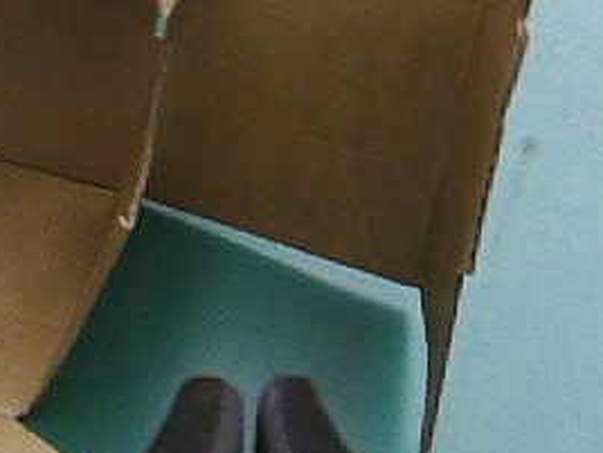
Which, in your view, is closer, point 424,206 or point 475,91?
point 475,91

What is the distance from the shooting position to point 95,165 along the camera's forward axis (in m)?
0.376

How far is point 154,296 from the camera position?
364 mm

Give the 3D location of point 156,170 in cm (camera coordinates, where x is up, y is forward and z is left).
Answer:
(1.9, 37.0, 4.9)

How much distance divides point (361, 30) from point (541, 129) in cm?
17.2

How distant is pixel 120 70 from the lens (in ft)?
1.078

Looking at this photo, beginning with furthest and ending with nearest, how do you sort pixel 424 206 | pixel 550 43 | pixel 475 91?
pixel 550 43 > pixel 424 206 > pixel 475 91

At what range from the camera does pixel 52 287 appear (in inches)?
14.08

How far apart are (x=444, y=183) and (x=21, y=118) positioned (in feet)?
0.465

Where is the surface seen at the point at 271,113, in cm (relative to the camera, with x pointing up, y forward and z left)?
(3.4, 33.2, 0.9)

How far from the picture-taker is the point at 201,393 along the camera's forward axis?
114 mm

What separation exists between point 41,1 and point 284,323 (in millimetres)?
129

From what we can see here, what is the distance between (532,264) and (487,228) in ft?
0.069

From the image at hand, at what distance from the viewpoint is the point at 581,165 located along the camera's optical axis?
17.27 inches

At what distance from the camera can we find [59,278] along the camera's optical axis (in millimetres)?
361

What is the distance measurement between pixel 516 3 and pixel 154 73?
0.368 ft

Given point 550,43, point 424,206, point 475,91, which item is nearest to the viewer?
point 475,91

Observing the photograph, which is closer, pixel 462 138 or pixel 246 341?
pixel 462 138

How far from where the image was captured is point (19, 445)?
1.045ft

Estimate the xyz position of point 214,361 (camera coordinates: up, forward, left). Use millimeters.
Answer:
(-42, 350, 27)

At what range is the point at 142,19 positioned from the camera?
0.306 m

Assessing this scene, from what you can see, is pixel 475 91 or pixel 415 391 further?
pixel 415 391

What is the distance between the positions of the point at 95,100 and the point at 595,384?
18.3 centimetres
